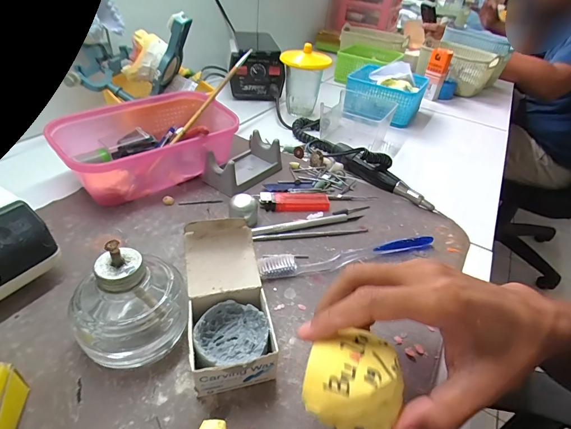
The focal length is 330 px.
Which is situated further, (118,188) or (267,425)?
(118,188)

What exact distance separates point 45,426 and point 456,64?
0.877 metres

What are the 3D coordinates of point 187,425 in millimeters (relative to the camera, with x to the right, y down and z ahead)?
(-61, 130, 206)

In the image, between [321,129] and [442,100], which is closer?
[321,129]

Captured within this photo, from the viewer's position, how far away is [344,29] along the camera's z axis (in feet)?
2.863

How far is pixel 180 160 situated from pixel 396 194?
0.906 feet

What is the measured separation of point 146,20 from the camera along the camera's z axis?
74.4 cm

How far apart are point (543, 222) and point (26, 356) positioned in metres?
1.845

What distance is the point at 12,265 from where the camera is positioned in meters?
0.239

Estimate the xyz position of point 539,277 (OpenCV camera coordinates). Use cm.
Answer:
(104.5, 25.7, 137.4)

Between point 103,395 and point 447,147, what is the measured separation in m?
0.650

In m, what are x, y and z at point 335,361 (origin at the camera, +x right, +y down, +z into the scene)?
(0.027, 0.080, 0.181)

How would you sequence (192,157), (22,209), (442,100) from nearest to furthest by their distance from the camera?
1. (22,209)
2. (192,157)
3. (442,100)

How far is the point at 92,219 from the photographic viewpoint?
13.39 inches

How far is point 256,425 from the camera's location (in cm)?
21.0

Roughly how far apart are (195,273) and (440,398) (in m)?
0.173

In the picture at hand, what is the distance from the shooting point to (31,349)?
234 millimetres

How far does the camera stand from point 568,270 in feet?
5.322

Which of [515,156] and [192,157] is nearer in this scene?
[192,157]

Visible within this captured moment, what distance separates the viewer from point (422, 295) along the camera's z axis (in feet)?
0.612

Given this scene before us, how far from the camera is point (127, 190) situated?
1.181 feet

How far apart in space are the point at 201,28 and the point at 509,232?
145.5 cm

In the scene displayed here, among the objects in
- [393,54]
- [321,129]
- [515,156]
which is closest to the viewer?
[321,129]
